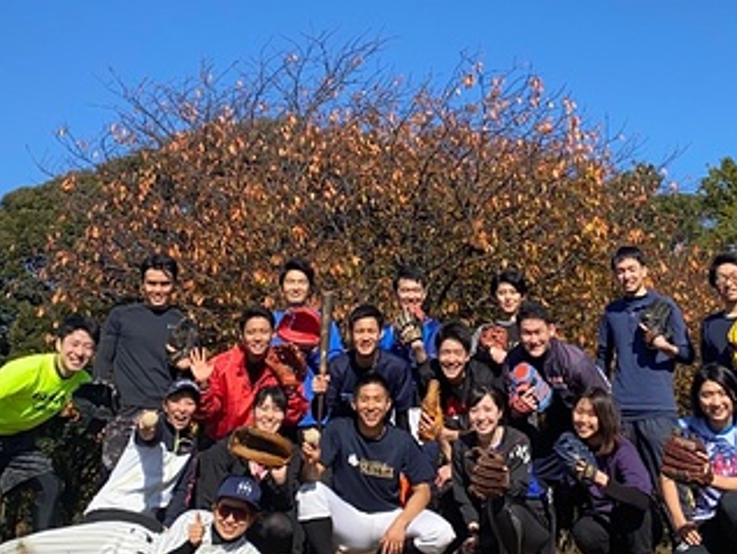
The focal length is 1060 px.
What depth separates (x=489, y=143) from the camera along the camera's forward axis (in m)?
12.2

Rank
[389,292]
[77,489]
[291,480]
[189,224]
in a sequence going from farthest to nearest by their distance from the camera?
1. [77,489]
2. [189,224]
3. [389,292]
4. [291,480]

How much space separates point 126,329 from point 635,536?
3557 mm

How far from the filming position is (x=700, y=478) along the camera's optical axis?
5786 millimetres

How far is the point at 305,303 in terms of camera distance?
770cm

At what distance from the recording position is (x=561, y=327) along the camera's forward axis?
12.1 metres

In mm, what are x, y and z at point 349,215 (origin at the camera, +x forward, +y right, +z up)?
(12305, -211, 717)

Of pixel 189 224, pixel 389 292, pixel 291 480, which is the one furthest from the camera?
pixel 189 224

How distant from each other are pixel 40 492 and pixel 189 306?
616 cm

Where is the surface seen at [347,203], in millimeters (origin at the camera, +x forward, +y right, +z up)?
(12237, -237, 847)

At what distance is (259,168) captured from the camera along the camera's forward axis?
13.7 meters

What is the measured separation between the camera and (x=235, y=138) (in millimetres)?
14620

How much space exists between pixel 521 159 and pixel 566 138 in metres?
0.94

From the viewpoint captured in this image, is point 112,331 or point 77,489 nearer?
point 112,331

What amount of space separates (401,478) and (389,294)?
524 cm

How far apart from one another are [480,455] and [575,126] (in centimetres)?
743

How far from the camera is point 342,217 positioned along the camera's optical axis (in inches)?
485

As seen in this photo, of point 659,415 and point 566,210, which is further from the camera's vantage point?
point 566,210

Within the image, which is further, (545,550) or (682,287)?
(682,287)

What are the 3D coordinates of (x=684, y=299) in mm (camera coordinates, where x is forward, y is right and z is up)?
(15093, 4573, -323)

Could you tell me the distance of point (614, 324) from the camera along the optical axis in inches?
267

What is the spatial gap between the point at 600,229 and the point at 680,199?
18.4 meters

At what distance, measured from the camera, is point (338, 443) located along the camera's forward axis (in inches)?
254
